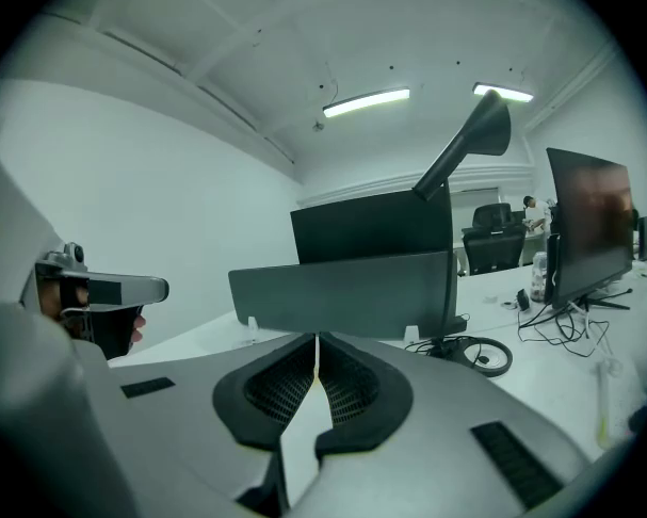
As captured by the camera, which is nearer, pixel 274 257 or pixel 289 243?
pixel 274 257

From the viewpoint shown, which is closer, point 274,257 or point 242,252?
point 242,252

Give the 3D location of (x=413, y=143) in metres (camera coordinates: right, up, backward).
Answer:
(1.730, 2.193, -2.436)

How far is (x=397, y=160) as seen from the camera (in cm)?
261.8

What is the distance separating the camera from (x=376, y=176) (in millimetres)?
2824

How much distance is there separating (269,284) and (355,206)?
0.421 metres

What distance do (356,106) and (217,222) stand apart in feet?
7.483

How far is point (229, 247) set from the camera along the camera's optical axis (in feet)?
5.315

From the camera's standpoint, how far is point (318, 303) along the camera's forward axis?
497mm

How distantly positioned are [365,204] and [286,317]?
1.627 ft

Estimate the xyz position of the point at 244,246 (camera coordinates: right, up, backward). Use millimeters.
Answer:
(-959, 145, -1832)

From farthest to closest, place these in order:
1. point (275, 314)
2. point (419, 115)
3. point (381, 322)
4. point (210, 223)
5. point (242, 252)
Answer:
point (419, 115) → point (242, 252) → point (210, 223) → point (275, 314) → point (381, 322)

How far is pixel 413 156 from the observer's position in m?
2.489

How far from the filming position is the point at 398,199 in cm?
52.3

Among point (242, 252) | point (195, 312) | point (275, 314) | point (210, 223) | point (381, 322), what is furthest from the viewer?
point (242, 252)

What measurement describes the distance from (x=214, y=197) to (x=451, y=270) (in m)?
1.988

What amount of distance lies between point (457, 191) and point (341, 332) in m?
3.450

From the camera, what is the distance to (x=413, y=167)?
253.3 centimetres

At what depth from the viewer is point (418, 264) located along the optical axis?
381 millimetres

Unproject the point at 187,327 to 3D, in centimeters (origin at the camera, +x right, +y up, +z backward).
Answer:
(-115.6, -60.0, -106.8)

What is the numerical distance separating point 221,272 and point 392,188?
2993mm

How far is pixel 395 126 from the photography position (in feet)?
8.123

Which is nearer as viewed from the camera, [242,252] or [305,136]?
[242,252]
